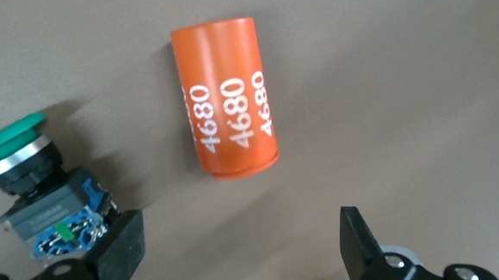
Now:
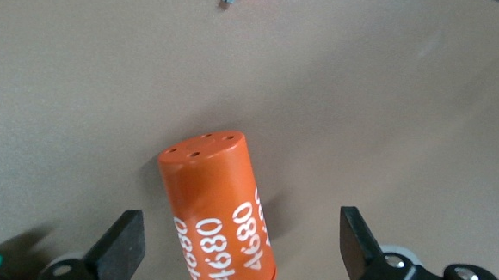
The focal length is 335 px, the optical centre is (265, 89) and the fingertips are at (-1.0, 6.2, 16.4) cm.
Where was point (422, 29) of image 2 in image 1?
out of view
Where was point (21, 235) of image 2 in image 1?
[61, 104]
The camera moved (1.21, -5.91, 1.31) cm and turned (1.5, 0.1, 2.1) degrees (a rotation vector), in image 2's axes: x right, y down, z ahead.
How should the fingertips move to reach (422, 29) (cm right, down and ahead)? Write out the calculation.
Match in image 1: out of view, so can't triangulate
Depth ≈ 21.8 cm
Right of the camera ≈ 10.4 cm
Down from the camera ≈ -4.0 cm
Offset = (right, down, depth) - fingertips = (10.4, -4.0, 21.8) - (-1.0, 6.2, 16.4) = (11.4, -10.2, 5.4) cm
Between the fingers? no
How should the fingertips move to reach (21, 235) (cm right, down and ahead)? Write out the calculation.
Match in image 1: (61, 104)
Lens distortion: small
Without the rotation = (61, 104) rotated by (-1.5, -0.1, -2.1) degrees = (61, 120)
Disparity in y = 120 - 235 = -115 px
Pixels from centre = 120 - 89 = 31 px
Depth = (focal length · move down - pixels from centre · move ahead) / disparity = (335 · (-5.91) - 31 · 1.31) / (-115) = (-1979.85 - 40.61) / (-115) = -2020.46 / (-115) = 17.6 cm
Right of the camera ≈ -12.9 cm
Down from the camera ≈ 7.8 cm
Offset = (right, down, depth) - fingertips = (-12.9, 7.8, 17.6) - (-1.0, 6.2, 16.4) = (-11.9, 1.6, 1.2) cm
Between the fingers? no
